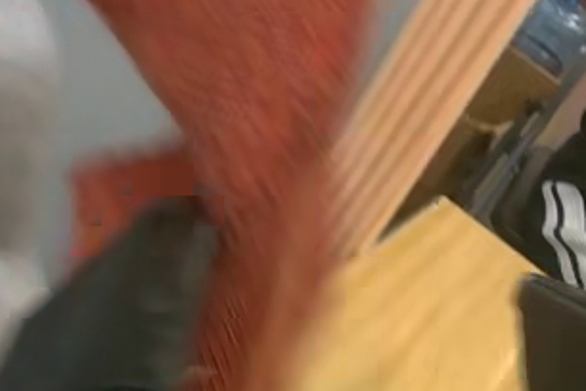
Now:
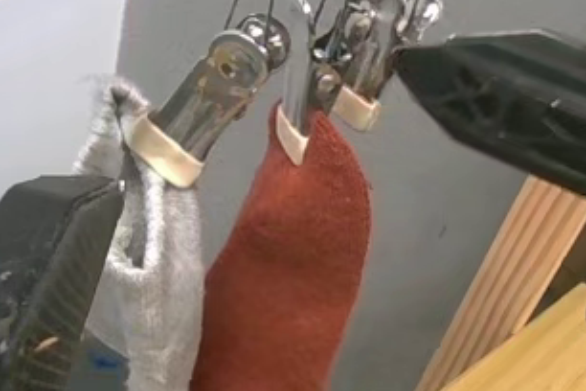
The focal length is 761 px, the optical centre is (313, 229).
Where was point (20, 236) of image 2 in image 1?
on the gripper
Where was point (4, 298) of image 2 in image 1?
on the gripper
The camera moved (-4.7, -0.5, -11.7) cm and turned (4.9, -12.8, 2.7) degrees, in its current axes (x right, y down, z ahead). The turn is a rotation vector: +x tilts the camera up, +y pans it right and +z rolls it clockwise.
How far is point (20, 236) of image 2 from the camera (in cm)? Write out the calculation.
Same point in image 1: it moves with the camera, so can't triangulate
Depth: about 7.6 cm
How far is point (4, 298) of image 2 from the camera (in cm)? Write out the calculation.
Same point in image 1: it moves with the camera, so can't triangulate
Depth: about 6.8 cm
